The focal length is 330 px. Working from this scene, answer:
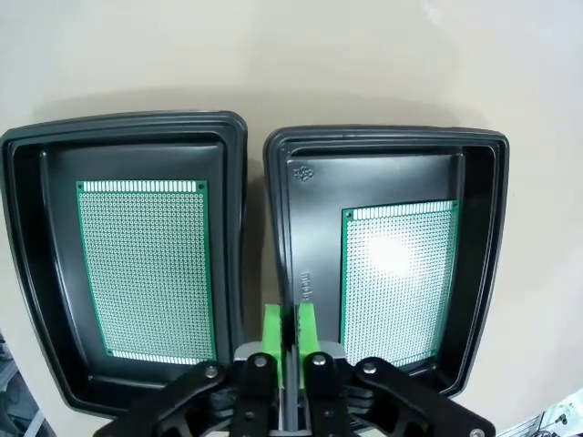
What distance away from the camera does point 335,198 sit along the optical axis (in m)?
0.163

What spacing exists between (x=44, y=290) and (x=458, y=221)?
0.253 meters

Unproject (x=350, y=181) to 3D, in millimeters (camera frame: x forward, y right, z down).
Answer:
(163, 29, -21)

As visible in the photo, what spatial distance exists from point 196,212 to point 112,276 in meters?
0.069

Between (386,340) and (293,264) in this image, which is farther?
(386,340)

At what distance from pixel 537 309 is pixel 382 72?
0.245 metres

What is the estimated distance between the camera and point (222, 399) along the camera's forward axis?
3.58 inches

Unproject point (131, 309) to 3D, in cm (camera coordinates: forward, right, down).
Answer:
(18.3, -10.0, 5.4)

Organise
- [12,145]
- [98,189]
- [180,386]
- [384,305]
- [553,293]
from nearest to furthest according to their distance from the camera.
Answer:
[180,386] < [12,145] < [98,189] < [384,305] < [553,293]

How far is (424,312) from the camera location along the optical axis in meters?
0.193

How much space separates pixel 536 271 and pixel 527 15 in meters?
0.205

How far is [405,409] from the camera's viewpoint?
8.2cm

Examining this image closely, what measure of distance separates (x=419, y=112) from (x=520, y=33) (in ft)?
0.377

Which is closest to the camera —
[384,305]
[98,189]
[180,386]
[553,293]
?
[180,386]

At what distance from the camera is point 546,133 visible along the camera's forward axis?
0.614ft

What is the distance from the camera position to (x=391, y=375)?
9.5 centimetres

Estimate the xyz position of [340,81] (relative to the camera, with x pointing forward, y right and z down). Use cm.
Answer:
(16.5, 2.6, -7.6)

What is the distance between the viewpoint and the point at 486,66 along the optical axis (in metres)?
0.170

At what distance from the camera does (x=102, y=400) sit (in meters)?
0.179

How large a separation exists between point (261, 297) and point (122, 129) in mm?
122

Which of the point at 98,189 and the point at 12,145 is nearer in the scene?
the point at 12,145

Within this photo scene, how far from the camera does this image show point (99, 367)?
0.629 ft

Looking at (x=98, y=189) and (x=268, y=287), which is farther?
(x=268, y=287)
